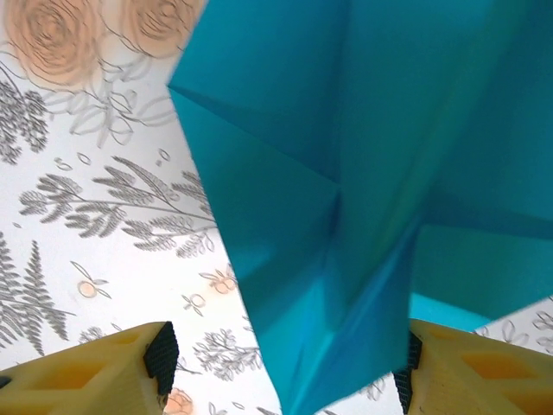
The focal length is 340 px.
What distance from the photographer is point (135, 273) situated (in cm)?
14.0

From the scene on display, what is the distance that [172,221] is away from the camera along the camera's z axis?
13.0cm

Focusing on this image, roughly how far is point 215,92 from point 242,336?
97 mm

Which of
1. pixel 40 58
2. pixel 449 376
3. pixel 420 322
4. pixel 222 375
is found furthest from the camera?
pixel 222 375

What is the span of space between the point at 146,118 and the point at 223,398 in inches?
4.78

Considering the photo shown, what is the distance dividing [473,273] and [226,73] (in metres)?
0.09

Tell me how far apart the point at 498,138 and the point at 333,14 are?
2.17 inches

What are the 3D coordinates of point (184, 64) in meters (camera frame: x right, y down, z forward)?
(-0.023, -0.035, 0.083)

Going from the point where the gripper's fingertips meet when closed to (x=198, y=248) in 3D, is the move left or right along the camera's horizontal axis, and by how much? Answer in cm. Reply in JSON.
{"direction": "left", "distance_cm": 3.2}

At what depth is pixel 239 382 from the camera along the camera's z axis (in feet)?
0.47

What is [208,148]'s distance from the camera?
9.0 cm

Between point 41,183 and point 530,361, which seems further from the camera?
point 41,183

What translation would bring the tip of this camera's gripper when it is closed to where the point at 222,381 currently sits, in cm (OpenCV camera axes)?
(-2.6, 4.0, 5.3)

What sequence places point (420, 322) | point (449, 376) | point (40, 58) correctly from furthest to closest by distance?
point (40, 58) > point (420, 322) > point (449, 376)

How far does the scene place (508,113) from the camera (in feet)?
0.29

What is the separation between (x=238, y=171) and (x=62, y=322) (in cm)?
12.6

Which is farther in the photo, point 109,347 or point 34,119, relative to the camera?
point 34,119

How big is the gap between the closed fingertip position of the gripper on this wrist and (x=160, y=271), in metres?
0.07

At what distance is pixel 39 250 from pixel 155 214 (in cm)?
6.2

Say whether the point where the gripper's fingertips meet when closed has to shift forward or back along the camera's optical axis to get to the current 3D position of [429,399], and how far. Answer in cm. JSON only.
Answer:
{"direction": "back", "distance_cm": 2.2}

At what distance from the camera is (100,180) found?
5.17 inches

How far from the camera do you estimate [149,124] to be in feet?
0.40

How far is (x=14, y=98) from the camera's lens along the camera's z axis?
0.424ft

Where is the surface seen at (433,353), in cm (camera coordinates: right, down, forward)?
(3.2, 3.0, 6.9)

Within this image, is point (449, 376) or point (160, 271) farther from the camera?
point (160, 271)

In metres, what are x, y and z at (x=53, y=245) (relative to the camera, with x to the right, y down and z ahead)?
(-0.098, 0.017, 0.144)

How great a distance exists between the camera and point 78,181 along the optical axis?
5.25 inches
